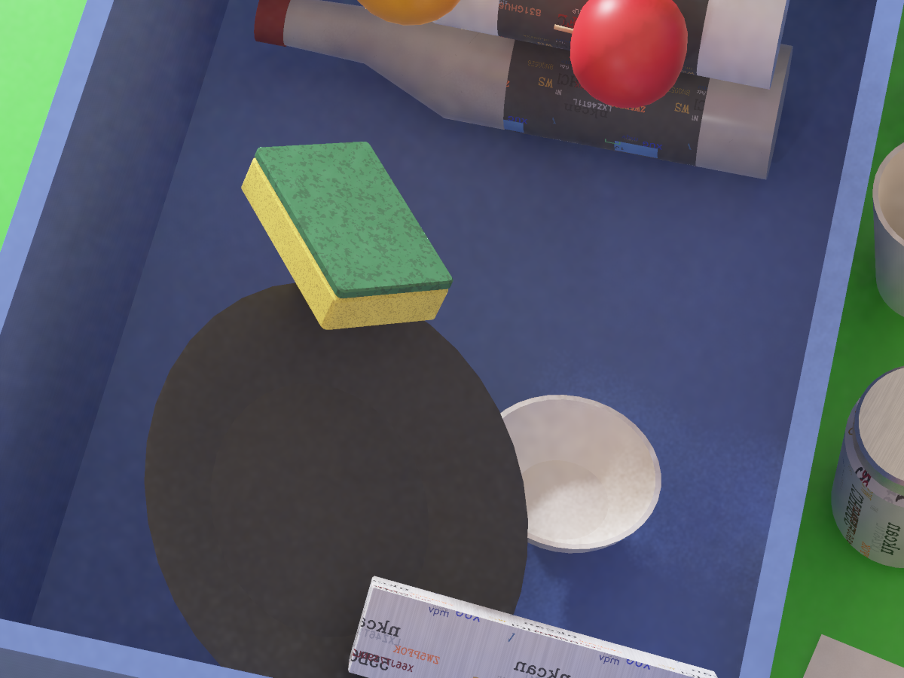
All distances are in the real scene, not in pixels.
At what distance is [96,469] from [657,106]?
36.6 cm

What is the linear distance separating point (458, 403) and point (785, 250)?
0.819 feet

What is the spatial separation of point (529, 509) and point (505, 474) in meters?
0.045

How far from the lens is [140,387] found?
162.6 centimetres

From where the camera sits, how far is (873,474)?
1492 mm

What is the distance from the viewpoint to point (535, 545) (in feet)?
4.970

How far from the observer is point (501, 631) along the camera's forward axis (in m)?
1.409

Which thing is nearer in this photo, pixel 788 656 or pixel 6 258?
pixel 6 258

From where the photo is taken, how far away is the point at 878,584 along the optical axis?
156.7cm

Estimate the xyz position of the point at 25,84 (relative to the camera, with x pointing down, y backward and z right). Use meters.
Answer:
(-0.148, -1.720, -0.249)

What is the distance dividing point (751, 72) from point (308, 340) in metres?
0.291

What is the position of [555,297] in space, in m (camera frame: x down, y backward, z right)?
(-0.023, -1.645, 0.058)

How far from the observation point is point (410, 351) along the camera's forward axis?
149.9 cm

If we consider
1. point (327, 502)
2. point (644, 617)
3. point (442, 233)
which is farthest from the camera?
point (442, 233)

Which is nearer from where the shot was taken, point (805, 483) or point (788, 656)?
point (805, 483)

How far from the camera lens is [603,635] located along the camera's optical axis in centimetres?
155.5

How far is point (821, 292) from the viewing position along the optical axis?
1399mm
